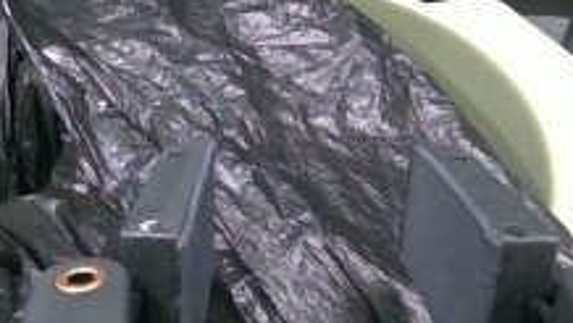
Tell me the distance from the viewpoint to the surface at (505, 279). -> The depth is 7 centimeters.
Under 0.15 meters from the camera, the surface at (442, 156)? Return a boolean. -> true
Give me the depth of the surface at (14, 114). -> Its depth is about 20 centimeters.
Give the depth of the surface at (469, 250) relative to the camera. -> It's about 8 centimeters away.
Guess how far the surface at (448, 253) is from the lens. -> Roughly 9 centimeters.
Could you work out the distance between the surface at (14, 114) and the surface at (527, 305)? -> About 18 centimeters.
